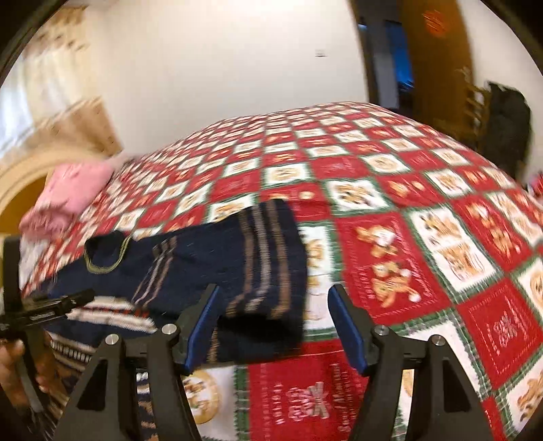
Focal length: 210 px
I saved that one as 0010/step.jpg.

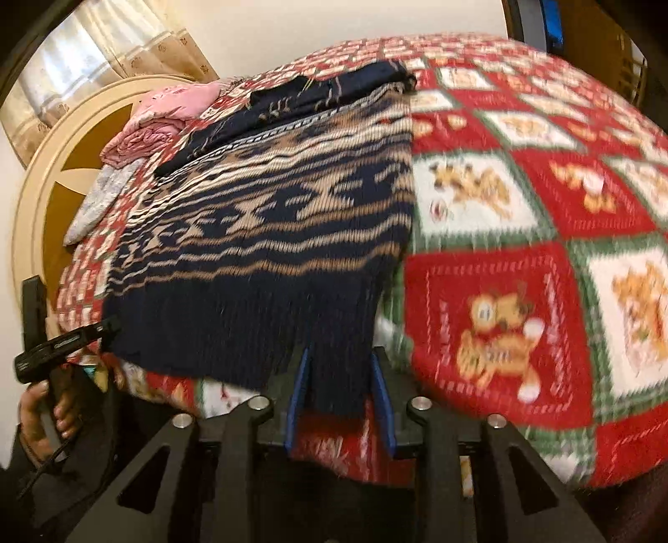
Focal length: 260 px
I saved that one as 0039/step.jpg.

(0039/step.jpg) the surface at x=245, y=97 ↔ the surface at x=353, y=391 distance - 89.5cm
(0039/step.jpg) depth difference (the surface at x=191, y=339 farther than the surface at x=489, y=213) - 4.7cm
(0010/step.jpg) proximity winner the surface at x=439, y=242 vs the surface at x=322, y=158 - the surface at x=439, y=242
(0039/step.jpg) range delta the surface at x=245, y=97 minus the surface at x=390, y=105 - 41.4cm
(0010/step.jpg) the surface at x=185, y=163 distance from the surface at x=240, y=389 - 66.4cm
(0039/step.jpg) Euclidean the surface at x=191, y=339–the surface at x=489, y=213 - 22.6cm
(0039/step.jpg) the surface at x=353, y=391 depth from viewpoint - 11.4cm
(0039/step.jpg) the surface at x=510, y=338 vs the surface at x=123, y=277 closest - the surface at x=510, y=338
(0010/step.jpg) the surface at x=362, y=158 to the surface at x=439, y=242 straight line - 23.3cm
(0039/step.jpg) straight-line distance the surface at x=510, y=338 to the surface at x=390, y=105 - 24.7cm
